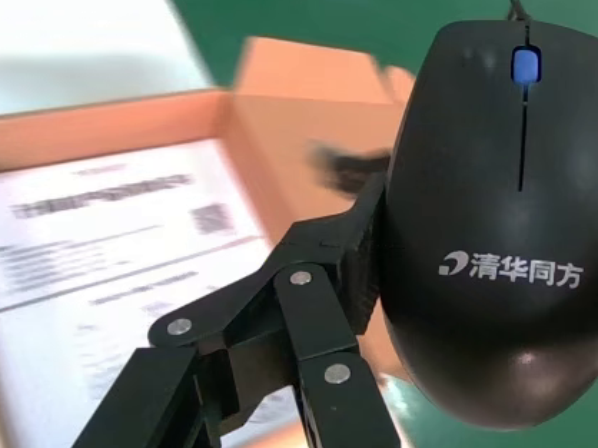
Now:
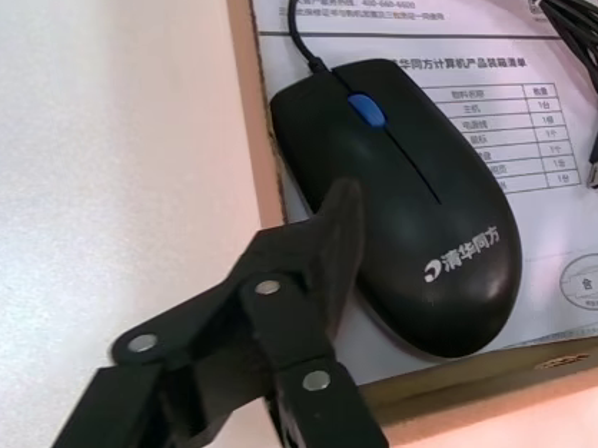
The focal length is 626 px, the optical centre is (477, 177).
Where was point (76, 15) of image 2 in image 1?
out of view
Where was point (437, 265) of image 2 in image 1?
moved
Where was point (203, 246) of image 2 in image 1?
out of view
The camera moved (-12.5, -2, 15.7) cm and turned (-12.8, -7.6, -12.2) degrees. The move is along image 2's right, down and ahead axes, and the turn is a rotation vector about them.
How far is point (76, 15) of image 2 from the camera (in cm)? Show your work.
Match in image 1: out of view, so can't triangulate
Depth: about 21.0 cm
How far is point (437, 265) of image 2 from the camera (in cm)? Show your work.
Match in image 1: it moved, so can't triangulate
Depth: about 19.1 cm
